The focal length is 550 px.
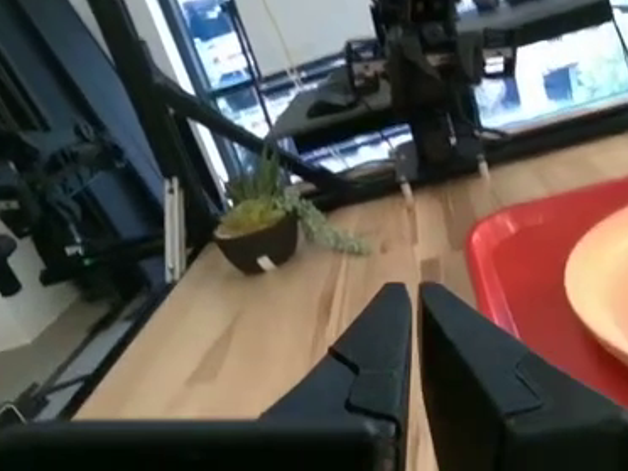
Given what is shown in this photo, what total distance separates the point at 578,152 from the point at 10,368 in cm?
295.6

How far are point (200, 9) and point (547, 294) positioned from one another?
343.7 centimetres

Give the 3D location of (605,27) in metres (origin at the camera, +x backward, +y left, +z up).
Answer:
(-2.644, -1.506, 1.075)

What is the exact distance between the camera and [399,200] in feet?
2.42

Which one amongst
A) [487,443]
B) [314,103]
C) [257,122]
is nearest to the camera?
[487,443]

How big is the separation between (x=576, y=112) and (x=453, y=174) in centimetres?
22.9

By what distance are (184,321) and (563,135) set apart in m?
0.54

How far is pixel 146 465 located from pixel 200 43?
3.75m

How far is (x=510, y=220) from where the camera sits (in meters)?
0.54

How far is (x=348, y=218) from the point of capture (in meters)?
0.74

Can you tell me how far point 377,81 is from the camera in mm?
575

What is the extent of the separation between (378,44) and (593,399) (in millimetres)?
545

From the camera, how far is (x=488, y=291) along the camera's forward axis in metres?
0.43

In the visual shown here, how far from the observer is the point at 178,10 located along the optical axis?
135.53 inches

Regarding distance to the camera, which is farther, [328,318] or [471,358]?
[328,318]

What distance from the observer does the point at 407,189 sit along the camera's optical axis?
2.418 ft

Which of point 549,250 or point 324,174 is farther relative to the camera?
point 324,174

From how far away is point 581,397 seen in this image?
61 millimetres

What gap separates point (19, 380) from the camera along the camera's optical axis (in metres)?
2.70

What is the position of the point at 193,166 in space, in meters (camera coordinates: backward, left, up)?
(-0.796, 0.170, 0.100)

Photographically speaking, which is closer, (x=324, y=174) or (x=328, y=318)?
(x=328, y=318)

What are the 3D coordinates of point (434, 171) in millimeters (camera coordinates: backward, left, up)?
(-740, -167, 89)

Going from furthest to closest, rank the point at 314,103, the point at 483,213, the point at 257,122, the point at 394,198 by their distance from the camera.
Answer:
the point at 257,122 → the point at 314,103 → the point at 394,198 → the point at 483,213
